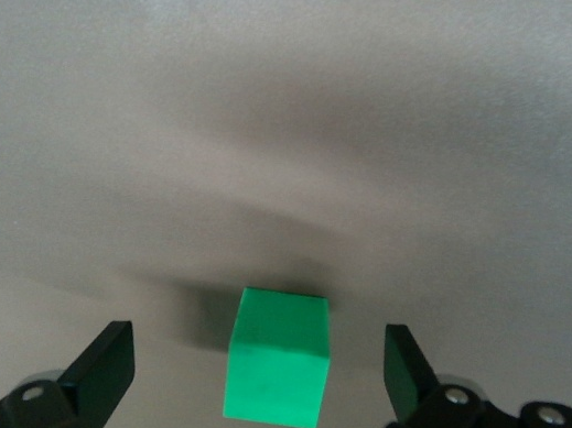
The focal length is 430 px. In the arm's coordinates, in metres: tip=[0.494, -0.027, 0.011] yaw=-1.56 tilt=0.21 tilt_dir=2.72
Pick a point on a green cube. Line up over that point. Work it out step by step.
Green cube: pixel (274, 358)
Spot straight below the gripper: (259, 350)
Error right in the picture ≈ 0.008 m
Error up in the picture ≈ 0.013 m
Picture right, in the arm's axes = (cos(yaw), sin(yaw)) = (cos(-1.56), sin(-1.56)) = (0.011, -1.000)
Picture up, in the arm's axes = (-sin(yaw), cos(yaw)) = (1.000, 0.011)
Move = error right × picture right + error up × picture up = 0.008 × (0.011, -1.000) + 0.013 × (1.000, 0.011) = (0.013, -0.008) m
Target = tip + move = (0.494, -0.027) + (0.013, -0.008) = (0.507, -0.035) m
Distance to move = √(0.013² + (-0.008)²) = 0.015 m
Lined up to begin with (within 0.02 m)? 0.015 < 0.02, so yes
